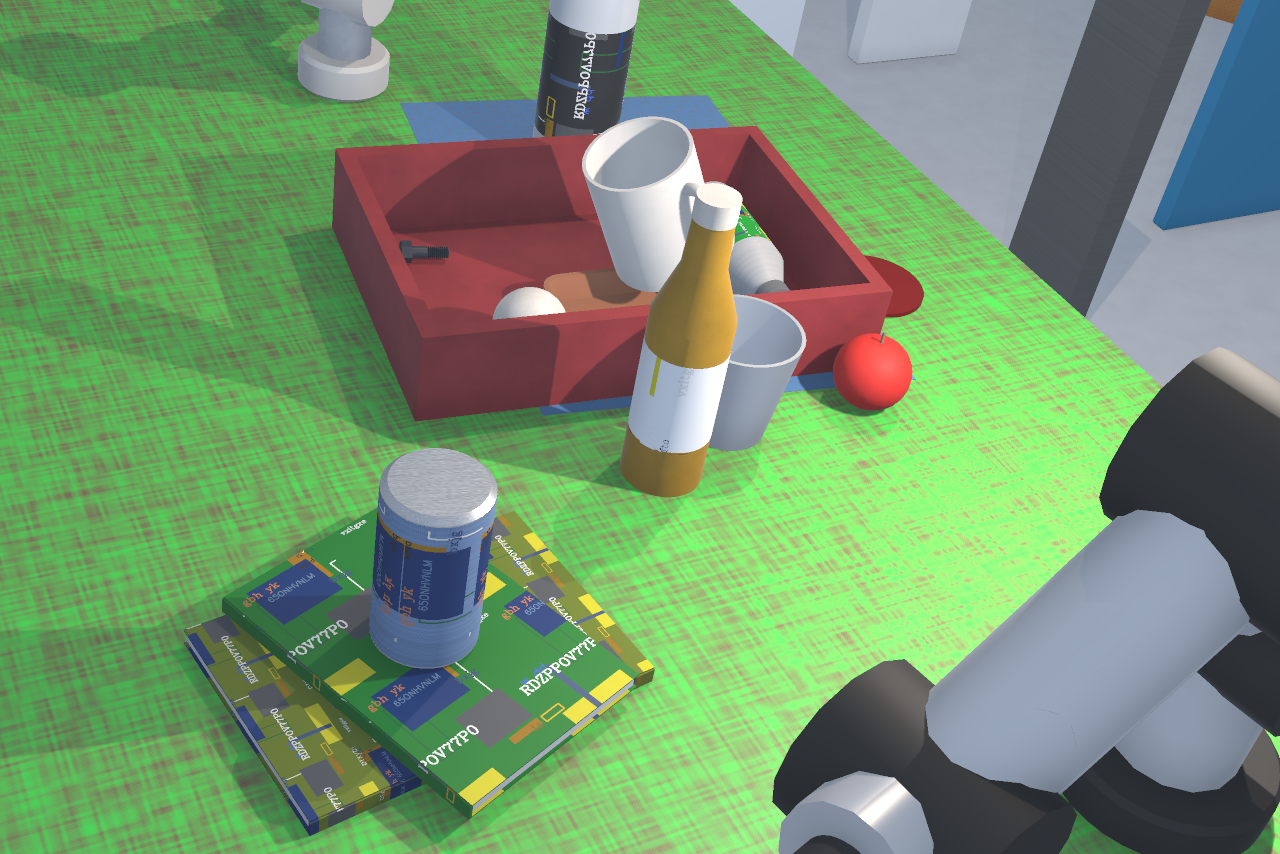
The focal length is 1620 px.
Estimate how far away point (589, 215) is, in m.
1.426
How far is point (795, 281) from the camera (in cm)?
138.9
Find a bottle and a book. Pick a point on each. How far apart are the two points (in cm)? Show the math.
Bottle: pixel (685, 355), depth: about 107.5 cm
Book: pixel (440, 710), depth: about 93.9 cm
Offset across the image: about 25.6 cm
Depth offset = 107.5 - 93.9 = 13.6 cm
Total distance = sqrt(offset across the image^2 + depth offset^2) = sqrt(25.6^2 + 13.6^2) = 29.0 cm
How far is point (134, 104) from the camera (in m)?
1.459
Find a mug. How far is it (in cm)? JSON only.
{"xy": [649, 211], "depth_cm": 122.4}
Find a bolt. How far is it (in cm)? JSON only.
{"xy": [421, 251], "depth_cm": 132.2}
